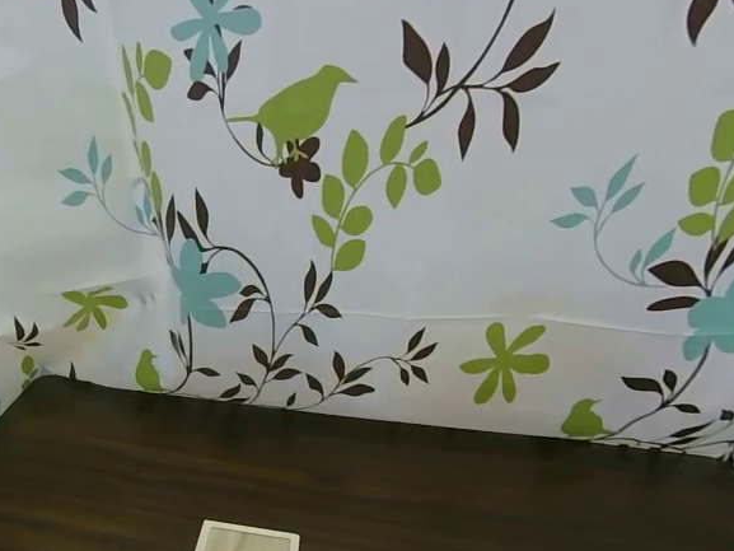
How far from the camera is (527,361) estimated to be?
765mm

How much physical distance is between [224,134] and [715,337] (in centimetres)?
58.2

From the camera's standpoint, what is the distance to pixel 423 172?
622mm

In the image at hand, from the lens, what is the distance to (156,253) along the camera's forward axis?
28.16 inches

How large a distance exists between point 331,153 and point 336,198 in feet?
0.162

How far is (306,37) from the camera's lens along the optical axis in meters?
0.548

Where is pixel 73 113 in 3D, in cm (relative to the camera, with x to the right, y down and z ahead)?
(-30.1, -19.1, 57.8)

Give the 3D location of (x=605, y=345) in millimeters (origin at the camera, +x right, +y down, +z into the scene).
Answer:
(262, 93, 759)

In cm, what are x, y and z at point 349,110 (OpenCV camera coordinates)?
(-2.0, -16.8, 58.1)

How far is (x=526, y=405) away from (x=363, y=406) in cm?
20.0

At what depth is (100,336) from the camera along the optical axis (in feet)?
2.578

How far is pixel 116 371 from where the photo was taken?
797mm

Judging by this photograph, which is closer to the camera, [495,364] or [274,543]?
[274,543]

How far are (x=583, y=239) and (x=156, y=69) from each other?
1.515ft

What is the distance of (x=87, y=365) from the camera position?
2.653 ft

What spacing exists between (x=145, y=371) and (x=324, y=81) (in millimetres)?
478

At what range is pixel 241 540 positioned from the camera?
60.2 centimetres

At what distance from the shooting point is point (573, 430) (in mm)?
848

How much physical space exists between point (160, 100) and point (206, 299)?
0.242m
